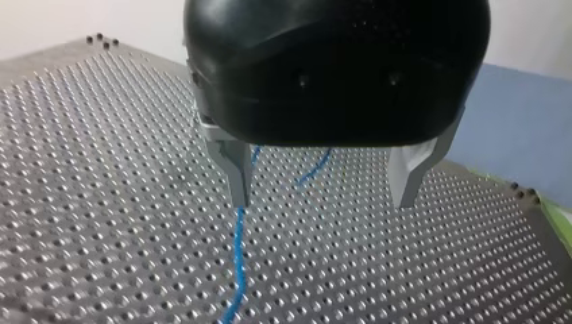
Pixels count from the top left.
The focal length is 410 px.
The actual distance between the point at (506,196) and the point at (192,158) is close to 512 mm.
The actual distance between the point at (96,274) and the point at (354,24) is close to 304 mm.
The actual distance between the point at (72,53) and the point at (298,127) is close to 664 mm.
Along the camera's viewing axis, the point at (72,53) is 635 mm out.
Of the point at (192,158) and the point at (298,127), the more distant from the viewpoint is the point at (192,158).
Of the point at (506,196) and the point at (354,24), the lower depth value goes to the point at (354,24).
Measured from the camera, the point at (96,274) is 311 mm away.
